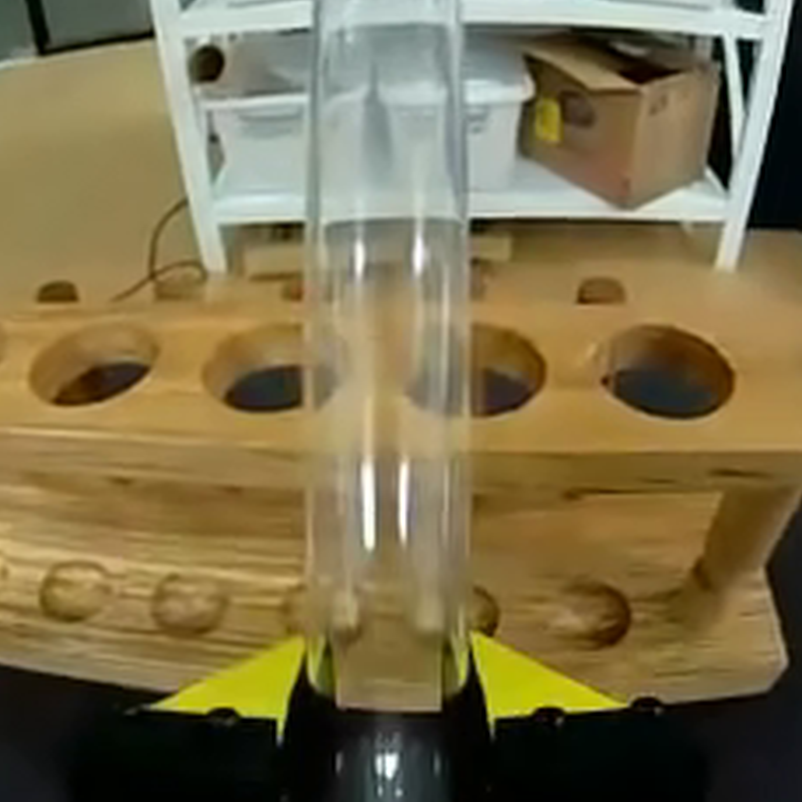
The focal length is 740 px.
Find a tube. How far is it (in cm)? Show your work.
Position in the image: (383, 257)
Endpoints: (309, 534), (467, 534)
Size in pixels = 467 - 309 = 158 px
Actual size ≈ 2.0 cm
Depth = focal length × actual size / size in pixels = 740 × 2.0 / 158 = 9.4 cm
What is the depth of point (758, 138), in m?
1.343
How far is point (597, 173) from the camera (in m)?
1.423
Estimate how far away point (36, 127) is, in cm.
226.9
